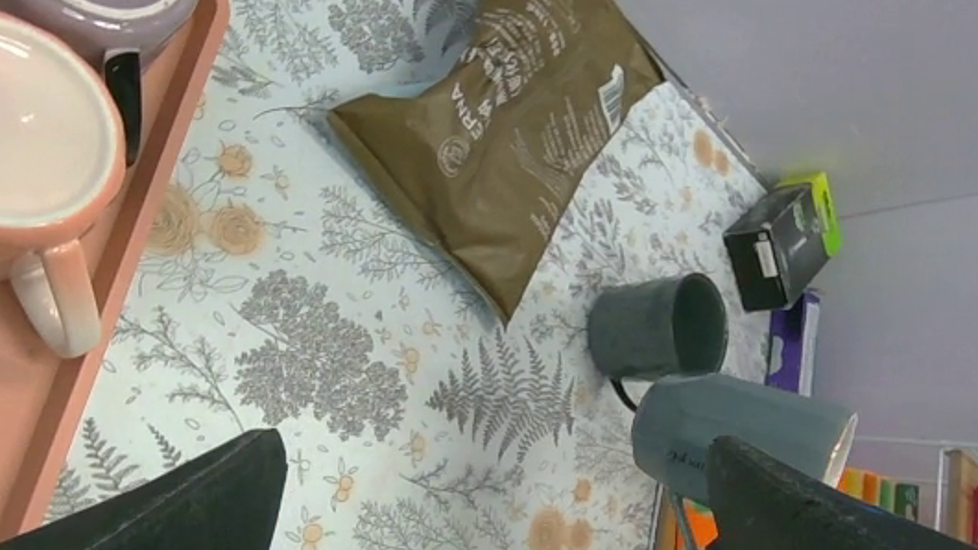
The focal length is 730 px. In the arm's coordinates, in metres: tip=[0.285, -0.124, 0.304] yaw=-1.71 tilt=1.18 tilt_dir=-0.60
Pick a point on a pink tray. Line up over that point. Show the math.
Pink tray: at (4, 399)
Going straight down, the gripper lands at: (63, 438)
Gap right in the picture ≈ -0.029 m
Gap up in the picture ≈ 0.017 m
Picture right, in the arm's axes = (cos(yaw), sin(yaw)) = (cos(-1.71), sin(-1.71)) = (-0.139, -0.990)
Picture up, in the arm's axes = (-sin(yaw), cos(yaw)) = (0.990, -0.139)
Move = gap right · picture right + gap up · picture up = -0.029 · (-0.139, -0.990) + 0.017 · (0.990, -0.139) = (0.021, 0.026) m
New position = tip + move = (0.285, -0.124) + (0.021, 0.026) = (0.306, -0.098) m
Distance to move = √(0.021² + 0.026²) = 0.033 m
Lined up already (within 0.02 m)? 0.033 ≥ 0.02, so no
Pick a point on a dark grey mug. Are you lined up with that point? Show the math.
Dark grey mug: at (652, 329)
Going straight down, the gripper lands at: (63, 438)
Gap right in the picture ≈ 0.386 m
Gap up in the picture ≈ 0.085 m
Picture right, in the arm's axes = (cos(yaw), sin(yaw)) = (cos(-1.71), sin(-1.71)) = (-0.139, -0.990)
Picture up, in the arm's axes = (-sin(yaw), cos(yaw)) = (0.990, -0.139)
Move = gap right · picture right + gap up · picture up = 0.386 · (-0.139, -0.990) + 0.085 · (0.990, -0.139) = (0.030, -0.394) m
New position = tip + move = (0.285, -0.124) + (0.030, -0.394) = (0.315, -0.518) m
Distance to move = √(0.030² + (-0.394)²) = 0.395 m
Lined up (within 0.02 m)? 0.395 ≥ 0.02, so no
